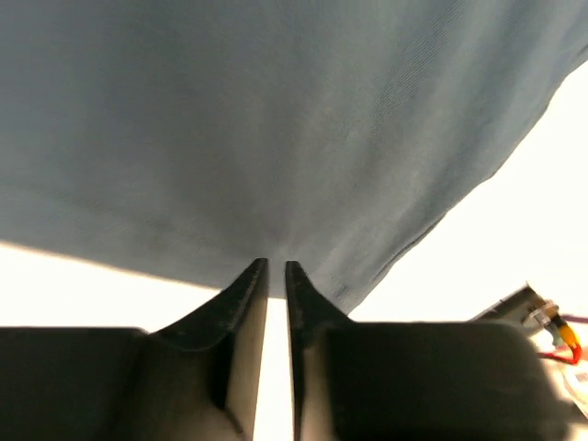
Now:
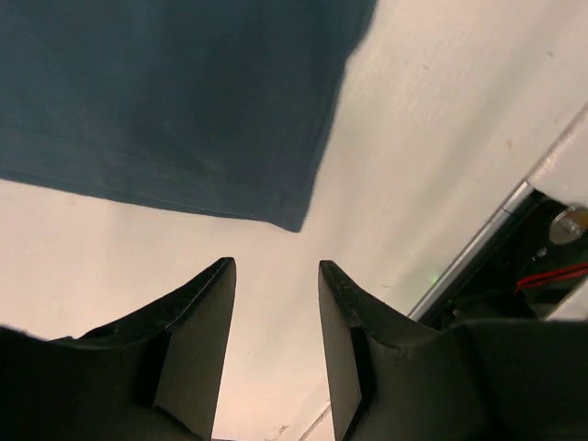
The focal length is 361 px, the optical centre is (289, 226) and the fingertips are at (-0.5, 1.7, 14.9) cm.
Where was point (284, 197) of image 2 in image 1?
[344, 289]
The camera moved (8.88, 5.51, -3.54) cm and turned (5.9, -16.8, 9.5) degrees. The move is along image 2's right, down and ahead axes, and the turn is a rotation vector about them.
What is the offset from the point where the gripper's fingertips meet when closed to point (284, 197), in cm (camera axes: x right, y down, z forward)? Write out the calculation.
Same point in image 1: (344, 289)
Lens distortion: small
Corrected for the turn = (344, 289) rotated by (-5.9, 16.8, -9.5) degrees = (478, 316)
Parallax in x = 478 - 284 = 194 px
Pixels from centre = 478 - 289 = 189 px
Depth = (focal length × move right - pixels from centre × move ahead) / parallax = (361 × 8.88 - 189 × (-3.54)) / 194 = (3205.68 - (-669.06)) / 194 = 3874.74 / 194 = 20.0 cm
Right of the camera = (x - centre x) × depth / focal length = (284 - 289) × 20.0 / 361 = -0.3 cm
Down from the camera = (y - centre y) × depth / focal length = (197 - 226) × 20.0 / 361 = -1.6 cm
Offset = (right, down, depth) - fingertips = (-0.3, -1.6, 20.0) - (-0.5, 1.7, 14.9) = (0.2, -3.3, 5.1) cm
Would the fingertips close on that exact spot? no
